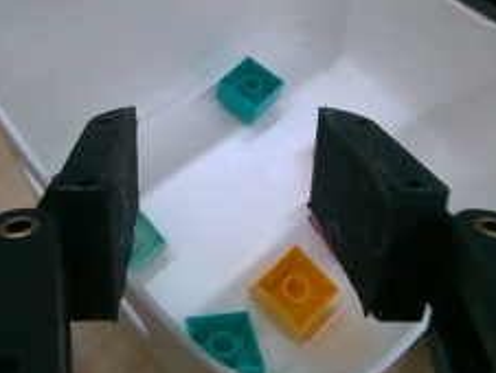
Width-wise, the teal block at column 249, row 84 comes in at 3.4 cm.
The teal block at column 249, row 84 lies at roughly 31.0 cm from the camera.
